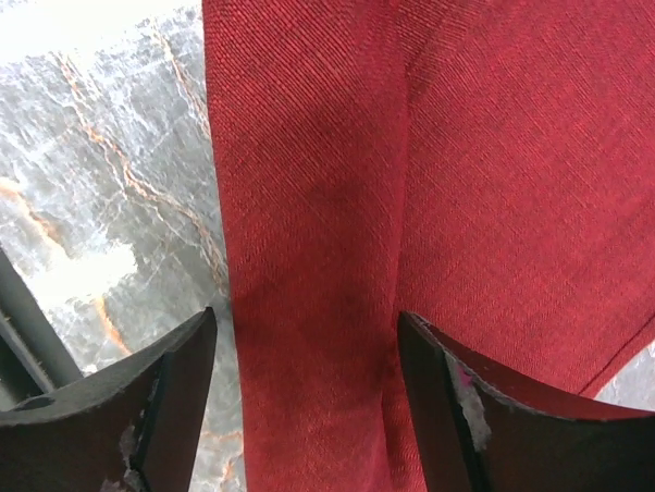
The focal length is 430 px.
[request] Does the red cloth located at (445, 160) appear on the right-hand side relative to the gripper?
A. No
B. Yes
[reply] B
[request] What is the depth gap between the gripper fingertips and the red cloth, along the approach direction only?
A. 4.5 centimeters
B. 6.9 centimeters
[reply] A
